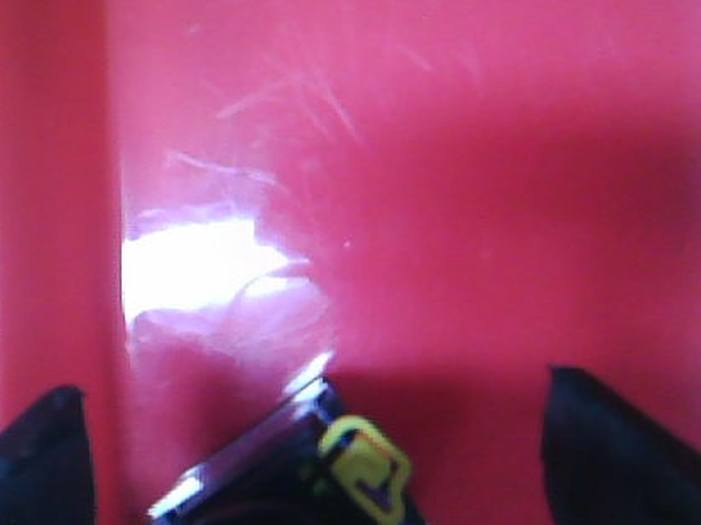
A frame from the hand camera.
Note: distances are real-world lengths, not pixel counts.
measured distance the point at 159,419 to the point at 554,27 ... 10 centimeters.
depth at the point at 313,64 ... 15 centimeters.
the point at 168,159 observed depth ... 15 centimeters.
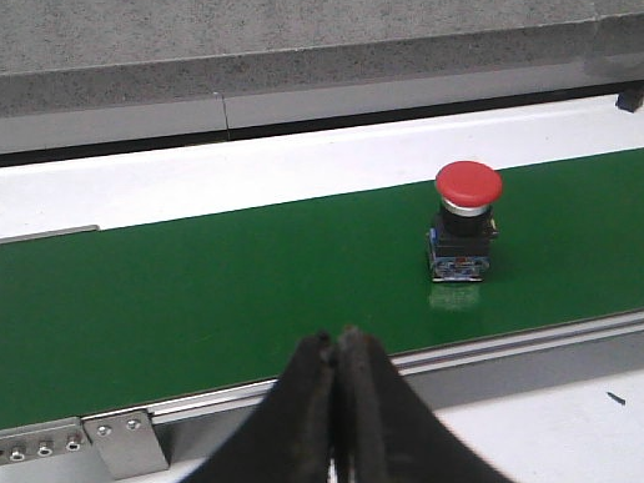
measured distance the point at 575,372 to the point at 413,74 ... 33 centimeters.
depth at the point at 73,9 ... 62 centimeters.
the point at 575,372 observed depth ... 42 centimeters.
